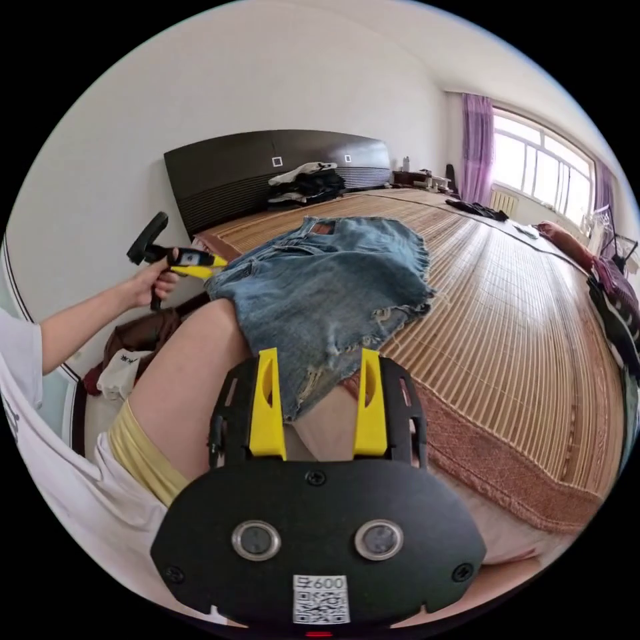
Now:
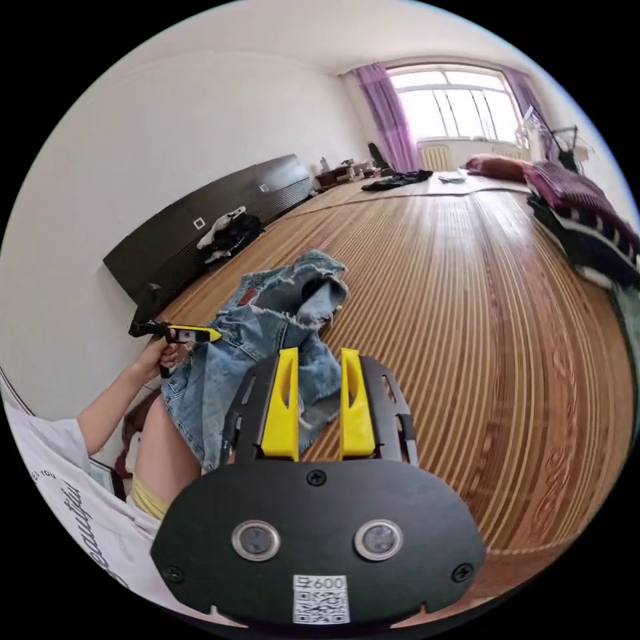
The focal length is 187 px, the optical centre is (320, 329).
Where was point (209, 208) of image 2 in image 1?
[292, 152]
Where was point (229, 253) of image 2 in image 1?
[305, 200]
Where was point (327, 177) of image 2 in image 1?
[403, 176]
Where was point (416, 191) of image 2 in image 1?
[495, 226]
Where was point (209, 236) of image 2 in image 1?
[289, 176]
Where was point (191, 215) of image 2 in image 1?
[273, 150]
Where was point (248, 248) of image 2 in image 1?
[326, 203]
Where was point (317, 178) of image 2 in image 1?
[394, 173]
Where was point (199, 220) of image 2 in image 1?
[278, 159]
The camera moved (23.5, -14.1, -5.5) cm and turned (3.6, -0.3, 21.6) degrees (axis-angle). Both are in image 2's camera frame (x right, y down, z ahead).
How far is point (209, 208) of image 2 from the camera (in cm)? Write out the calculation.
Same point in image 1: (292, 152)
Lens distortion: too large to triangulate
Estimated depth ≈ 127.2 cm
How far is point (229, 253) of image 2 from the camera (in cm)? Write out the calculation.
Same point in image 1: (305, 200)
Lens distortion: too large to triangulate
Estimated depth ≈ 107.4 cm
